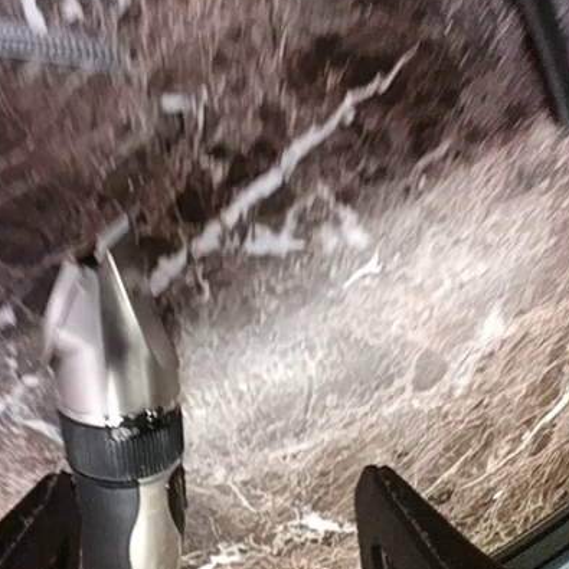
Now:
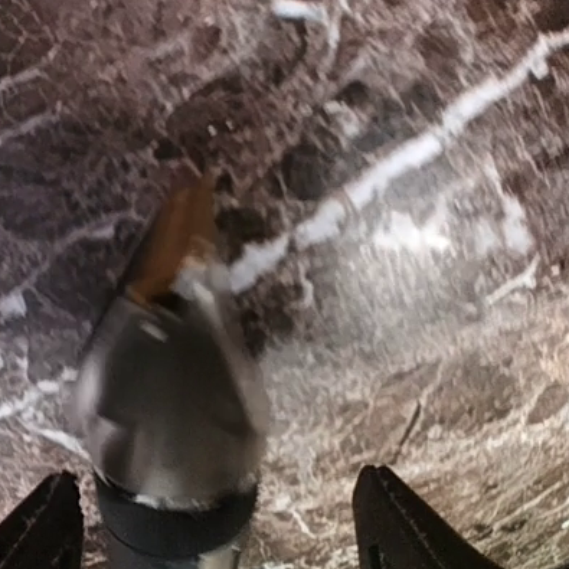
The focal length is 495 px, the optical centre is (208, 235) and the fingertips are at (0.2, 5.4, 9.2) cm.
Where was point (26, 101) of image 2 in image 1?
[12, 172]
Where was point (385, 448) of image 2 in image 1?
[293, 417]
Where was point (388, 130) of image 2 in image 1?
[243, 173]
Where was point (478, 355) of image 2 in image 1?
[349, 330]
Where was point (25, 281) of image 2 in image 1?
[12, 296]
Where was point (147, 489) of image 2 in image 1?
[94, 408]
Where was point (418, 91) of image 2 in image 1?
[260, 145]
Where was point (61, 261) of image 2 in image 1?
[38, 280]
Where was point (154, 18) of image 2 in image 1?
[91, 117]
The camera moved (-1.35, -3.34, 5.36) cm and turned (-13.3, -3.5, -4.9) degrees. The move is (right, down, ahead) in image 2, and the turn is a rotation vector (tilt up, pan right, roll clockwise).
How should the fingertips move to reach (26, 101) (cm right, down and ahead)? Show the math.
In image 1: (12, 172)
Lens distortion: significant, but it mostly cancels in the depth
Corrected for the turn = (12, 172) rotated by (13.3, 3.5, 4.9) degrees = (47, 36)
Disparity in y = 36 - 101 = -65 px
Pixels from centre = 36 - 235 = -199 px
Depth = (focal length * move down - pixels from centre * move ahead) / disparity = (495 * (-3.34) - (-199) * 5.36) / (-65) = (-1653.3 - (-1066.64)) / (-65) = -586.66 / (-65) = 9.0 cm
Right of the camera ~ -3.5 cm
Down from the camera ~ -2.6 cm
Offset = (right, down, depth) - fingertips = (-3.5, -2.6, 9.0) - (0.2, 5.4, 9.2) = (-3.7, -8.0, -0.2) cm
Between the fingers? no
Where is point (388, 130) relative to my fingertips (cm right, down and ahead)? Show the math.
In image 1: (243, 173)
Lens distortion: too large to triangulate
Estimated depth ~ 9.8 cm
Right of the camera ~ 3.8 cm
Down from the camera ~ -2.2 cm
Offset = (right, down, depth) - fingertips = (3.8, -2.2, 9.8) - (0.2, 5.4, 9.2) = (3.6, -7.6, 0.6) cm
Between the fingers? no
